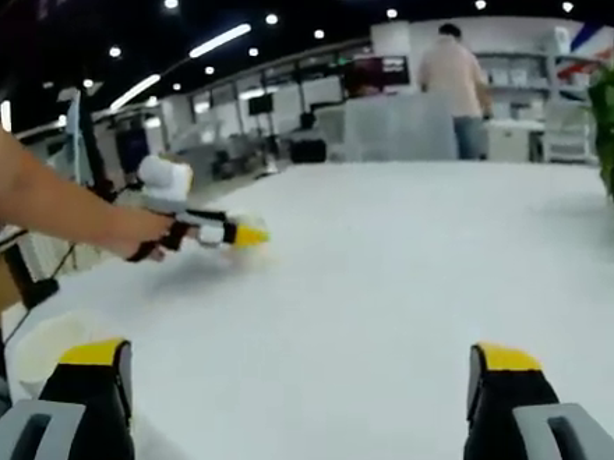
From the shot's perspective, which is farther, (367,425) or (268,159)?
(268,159)

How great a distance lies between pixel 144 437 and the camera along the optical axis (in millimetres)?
171

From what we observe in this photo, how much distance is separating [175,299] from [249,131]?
576.5cm

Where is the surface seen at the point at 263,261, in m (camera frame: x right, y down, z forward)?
(-0.068, 0.049, 0.459)

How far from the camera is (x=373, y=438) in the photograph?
0.544 ft

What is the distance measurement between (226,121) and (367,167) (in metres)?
5.245

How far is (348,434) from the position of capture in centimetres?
17.3

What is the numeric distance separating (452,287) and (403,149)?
2.732 ft

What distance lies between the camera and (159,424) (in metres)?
0.186

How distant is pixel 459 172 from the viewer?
2.599ft

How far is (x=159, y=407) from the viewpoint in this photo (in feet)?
0.668

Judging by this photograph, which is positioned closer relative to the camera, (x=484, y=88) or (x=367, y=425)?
(x=367, y=425)

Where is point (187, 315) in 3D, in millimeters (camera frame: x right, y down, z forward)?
(-148, 109, 338)

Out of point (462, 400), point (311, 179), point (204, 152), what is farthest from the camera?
point (204, 152)

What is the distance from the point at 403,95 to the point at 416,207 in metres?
0.636

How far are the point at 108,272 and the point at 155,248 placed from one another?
0.222 m

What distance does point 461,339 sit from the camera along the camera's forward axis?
0.772 ft

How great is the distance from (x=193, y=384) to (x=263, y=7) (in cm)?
465.1

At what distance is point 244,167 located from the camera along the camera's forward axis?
5683 millimetres

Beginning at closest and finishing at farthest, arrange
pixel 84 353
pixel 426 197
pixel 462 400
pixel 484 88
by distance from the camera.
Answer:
pixel 84 353 → pixel 462 400 → pixel 426 197 → pixel 484 88

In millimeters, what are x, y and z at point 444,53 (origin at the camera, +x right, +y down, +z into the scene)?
(1083, -1348, 1813)

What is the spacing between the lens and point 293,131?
5.059m

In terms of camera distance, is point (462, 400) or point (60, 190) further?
point (60, 190)
